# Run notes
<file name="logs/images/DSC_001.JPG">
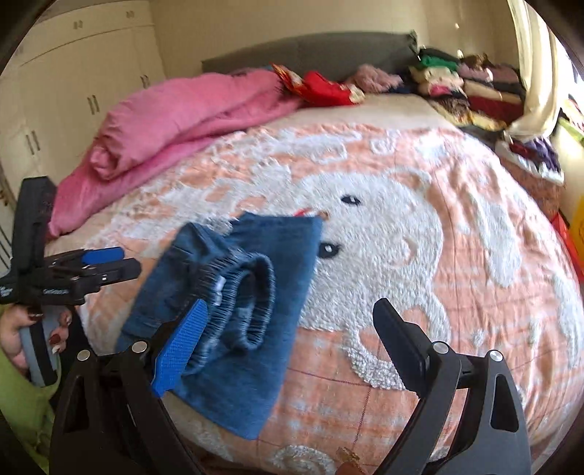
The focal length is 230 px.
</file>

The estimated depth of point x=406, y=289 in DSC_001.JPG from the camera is 194 millimeters.
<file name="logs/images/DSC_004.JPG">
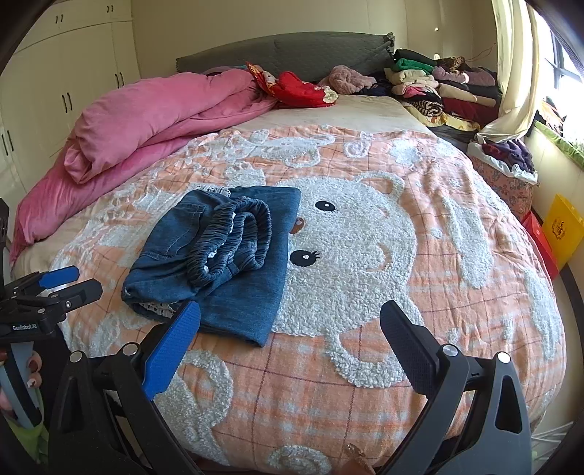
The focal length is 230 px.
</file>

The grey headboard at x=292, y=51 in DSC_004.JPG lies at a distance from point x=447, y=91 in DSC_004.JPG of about 1341 millimeters.
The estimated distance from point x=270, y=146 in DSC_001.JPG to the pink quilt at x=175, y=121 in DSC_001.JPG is 300 millimeters.
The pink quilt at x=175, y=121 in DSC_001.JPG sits 529 millimeters from the camera.
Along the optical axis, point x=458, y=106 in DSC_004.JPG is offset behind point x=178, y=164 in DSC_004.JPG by 532 millimeters.
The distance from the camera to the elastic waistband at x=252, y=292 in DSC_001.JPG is 199 millimeters.
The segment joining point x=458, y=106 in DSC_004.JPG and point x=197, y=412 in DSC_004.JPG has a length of 1908 millimeters.
